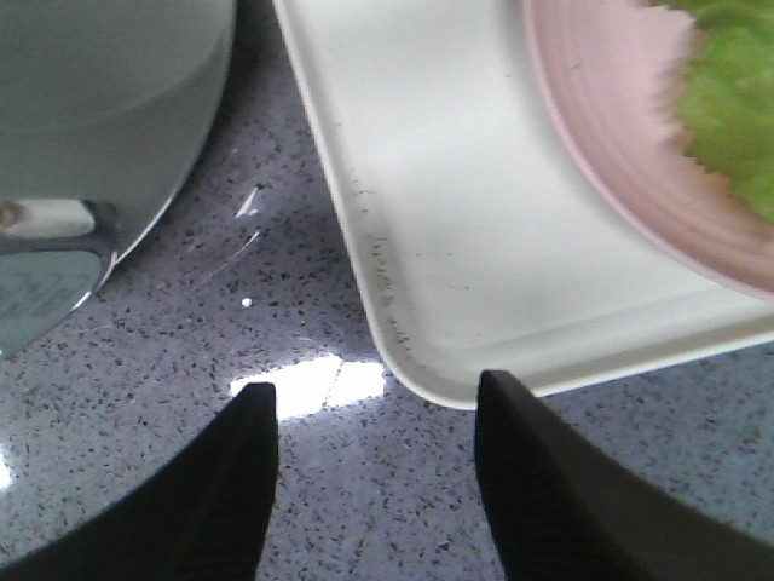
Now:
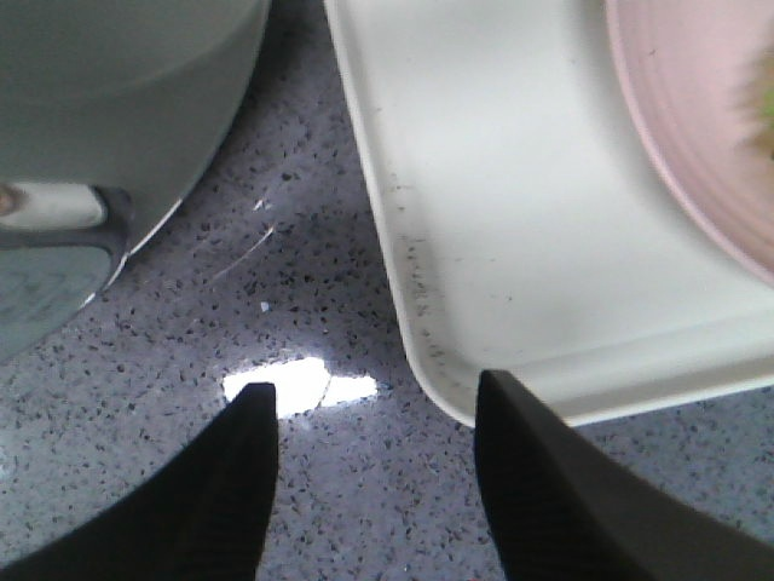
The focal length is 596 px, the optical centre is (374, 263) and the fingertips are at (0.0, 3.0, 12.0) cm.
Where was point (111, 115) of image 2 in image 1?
[99, 139]
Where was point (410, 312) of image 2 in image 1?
[376, 303]
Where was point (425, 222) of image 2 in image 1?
[386, 222]
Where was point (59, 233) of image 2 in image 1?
[55, 240]
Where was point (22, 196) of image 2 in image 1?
[22, 210]
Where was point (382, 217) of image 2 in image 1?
[346, 218]
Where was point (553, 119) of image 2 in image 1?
[494, 127]
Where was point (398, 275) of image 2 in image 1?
[363, 270]
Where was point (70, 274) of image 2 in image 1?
[66, 274]
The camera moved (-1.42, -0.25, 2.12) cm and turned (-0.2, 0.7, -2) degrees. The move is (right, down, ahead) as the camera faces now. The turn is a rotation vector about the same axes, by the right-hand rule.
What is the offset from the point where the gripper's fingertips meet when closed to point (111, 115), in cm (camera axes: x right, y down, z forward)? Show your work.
Same point in image 1: (99, 139)
Lens distortion: small
Corrected for the turn = (99, 139) rotated by (0.2, -0.7, 2) degrees = (94, 126)
Shift in x = 94 − 111 = -17 px
Pixels from centre = 94 − 374 = -280 px
Depth = (focal length × move right − pixels from centre × move ahead) / shift = (596 × (-1.42) − (-280) × 2.12) / (-17) = (-846.32 − (-593.6)) / (-17) = -252.72 / (-17) = 14.9 cm
Right of the camera = (x − centre x) × depth / focal length = (111 − 374) × 14.9 / 596 = -6.6 cm
Down from the camera = (y − centre y) × depth / focal length = (115 − 263) × 14.9 / 596 = -3.7 cm
From the fingertips = (right, down, depth) − fingertips = (-6.6, -3.7, 14.9) − (0.0, 3.0, 12.0) = (-6.6, -6.7, 2.9) cm
If I closed now, would that point be between the fingertips? no
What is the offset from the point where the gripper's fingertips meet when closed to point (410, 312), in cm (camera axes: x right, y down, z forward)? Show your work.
Same point in image 1: (376, 303)
Lens distortion: small
Corrected for the turn = (376, 303) rotated by (0.2, -0.7, 2) degrees = (367, 301)
Shift in x = 367 − 410 = -43 px
Pixels from centre = 367 − 374 = -7 px
Depth = (focal length × move right − pixels from centre × move ahead) / shift = (596 × (-1.42) − (-7) × 2.12) / (-43) = (-846.32 − (-14.84)) / (-43) = -831.48 / (-43) = 19.3 cm
Right of the camera = (x − centre x) × depth / focal length = (410 − 374) × 19.3 / 596 = 1.2 cm
Down from the camera = (y − centre y) × depth / focal length = (312 − 263) × 19.3 / 596 = 1.6 cm
From the fingertips = (right, down, depth) − fingertips = (1.2, 1.6, 19.3) − (0.0, 3.0, 12.0) = (1.2, -1.4, 7.3) cm
If I closed now, would that point be between the fingertips? no
